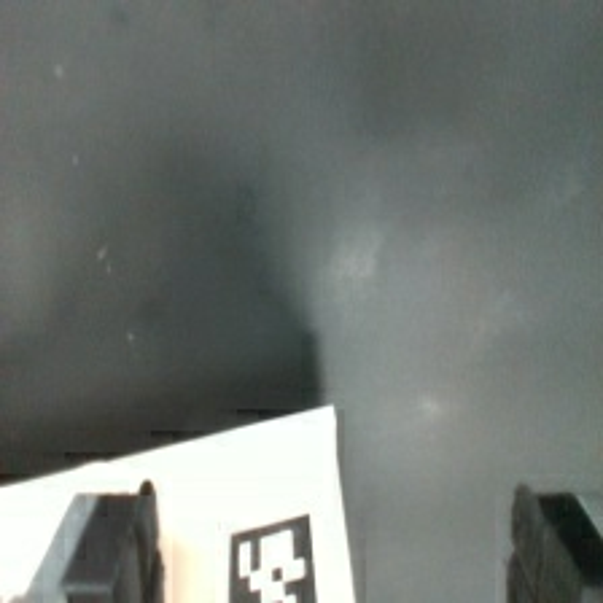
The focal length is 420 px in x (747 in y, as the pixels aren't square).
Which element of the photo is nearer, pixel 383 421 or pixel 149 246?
pixel 149 246

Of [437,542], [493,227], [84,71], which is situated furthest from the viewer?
[437,542]

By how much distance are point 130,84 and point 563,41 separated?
11.4 centimetres

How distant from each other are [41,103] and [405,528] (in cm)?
13.4

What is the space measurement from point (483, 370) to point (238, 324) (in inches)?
3.12

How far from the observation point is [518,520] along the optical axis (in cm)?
8.4

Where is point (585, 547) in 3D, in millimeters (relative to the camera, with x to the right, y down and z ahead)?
(48, 24, 72)

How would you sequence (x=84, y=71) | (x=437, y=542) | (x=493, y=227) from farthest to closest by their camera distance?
(x=437, y=542) → (x=493, y=227) → (x=84, y=71)

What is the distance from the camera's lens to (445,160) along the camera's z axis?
120mm

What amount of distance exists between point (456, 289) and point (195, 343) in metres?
0.08

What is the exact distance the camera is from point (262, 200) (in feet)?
0.39

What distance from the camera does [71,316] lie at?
12.2 centimetres

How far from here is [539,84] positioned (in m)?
0.12

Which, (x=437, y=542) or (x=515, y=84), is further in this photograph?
(x=437, y=542)

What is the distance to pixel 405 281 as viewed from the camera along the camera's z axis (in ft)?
0.42

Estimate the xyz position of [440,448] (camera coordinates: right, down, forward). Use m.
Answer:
(0.046, 0.029, 0.145)

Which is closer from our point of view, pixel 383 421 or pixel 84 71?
pixel 84 71

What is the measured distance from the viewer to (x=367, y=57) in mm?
111

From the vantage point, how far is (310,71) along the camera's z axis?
0.362ft

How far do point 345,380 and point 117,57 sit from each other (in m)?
0.08

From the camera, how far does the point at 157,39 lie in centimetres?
10.5

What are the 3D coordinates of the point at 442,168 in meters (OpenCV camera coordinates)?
(0.039, -0.020, 0.120)

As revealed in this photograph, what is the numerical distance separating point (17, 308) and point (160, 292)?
0.129ft
